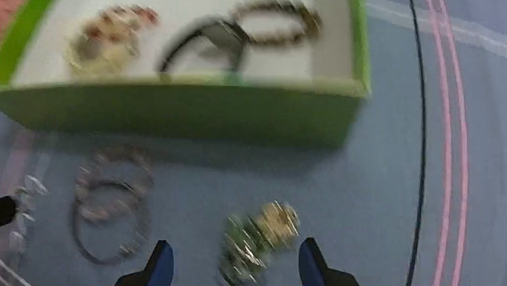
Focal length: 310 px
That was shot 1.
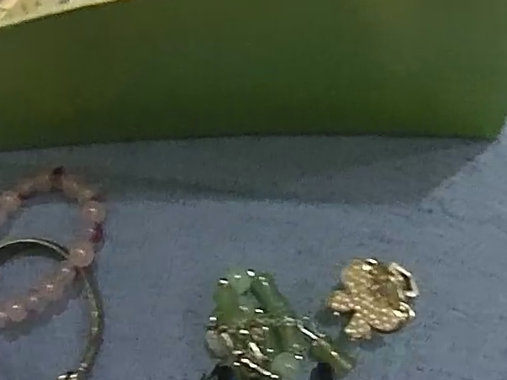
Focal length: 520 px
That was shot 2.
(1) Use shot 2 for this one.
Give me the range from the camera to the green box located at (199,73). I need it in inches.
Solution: 4.9
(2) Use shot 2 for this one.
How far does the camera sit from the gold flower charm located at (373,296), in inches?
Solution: 5.1
